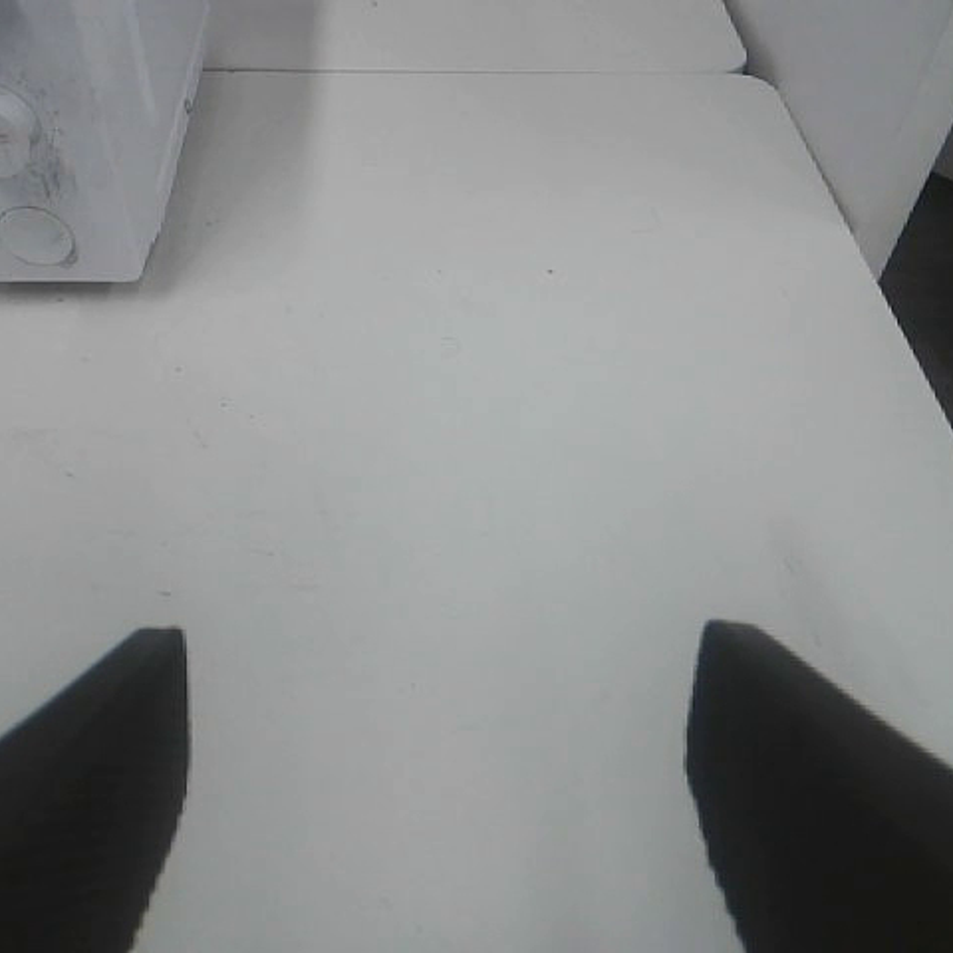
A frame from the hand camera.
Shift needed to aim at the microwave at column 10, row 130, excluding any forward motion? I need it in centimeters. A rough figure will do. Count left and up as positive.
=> [18, 4]
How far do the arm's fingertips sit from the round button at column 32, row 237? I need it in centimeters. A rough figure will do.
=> 44
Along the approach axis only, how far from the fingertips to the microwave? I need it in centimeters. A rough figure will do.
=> 35
